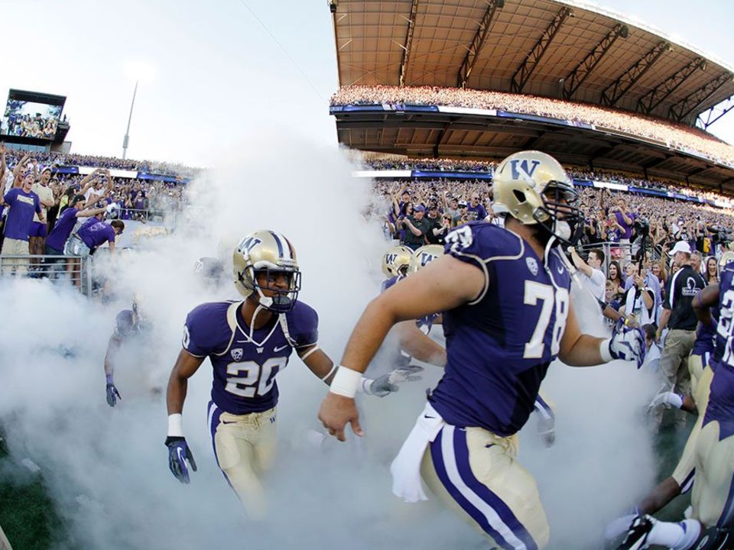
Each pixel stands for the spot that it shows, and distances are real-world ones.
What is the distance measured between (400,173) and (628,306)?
1.55 metres

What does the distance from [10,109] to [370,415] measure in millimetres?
2201

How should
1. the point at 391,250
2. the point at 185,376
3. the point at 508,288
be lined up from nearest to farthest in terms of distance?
the point at 508,288 → the point at 185,376 → the point at 391,250

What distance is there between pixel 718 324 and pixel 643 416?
2.84ft

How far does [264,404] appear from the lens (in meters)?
2.17

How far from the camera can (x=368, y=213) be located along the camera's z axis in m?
3.43

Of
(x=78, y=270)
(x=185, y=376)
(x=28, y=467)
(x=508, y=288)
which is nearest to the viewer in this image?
(x=508, y=288)

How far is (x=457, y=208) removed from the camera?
2753 mm

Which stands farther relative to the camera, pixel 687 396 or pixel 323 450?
pixel 687 396

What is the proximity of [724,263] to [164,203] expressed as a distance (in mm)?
3889

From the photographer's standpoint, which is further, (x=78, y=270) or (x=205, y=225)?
(x=78, y=270)

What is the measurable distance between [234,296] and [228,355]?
103cm

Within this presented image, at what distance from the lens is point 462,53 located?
8.05 ft

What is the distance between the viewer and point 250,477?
2.03m

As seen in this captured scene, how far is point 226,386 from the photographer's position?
2.10m

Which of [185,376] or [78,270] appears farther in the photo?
[78,270]

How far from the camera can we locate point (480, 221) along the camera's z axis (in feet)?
4.72

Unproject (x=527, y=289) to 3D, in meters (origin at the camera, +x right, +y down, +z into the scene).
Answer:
(0.42, 0.04, 1.41)

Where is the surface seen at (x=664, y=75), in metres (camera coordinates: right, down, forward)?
(1.22, -0.83, 2.24)

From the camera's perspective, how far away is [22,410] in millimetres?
3000

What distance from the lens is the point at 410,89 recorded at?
2.60 meters

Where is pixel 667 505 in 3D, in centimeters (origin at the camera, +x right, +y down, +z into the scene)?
(129, 99, 234)

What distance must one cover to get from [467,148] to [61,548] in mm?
2479
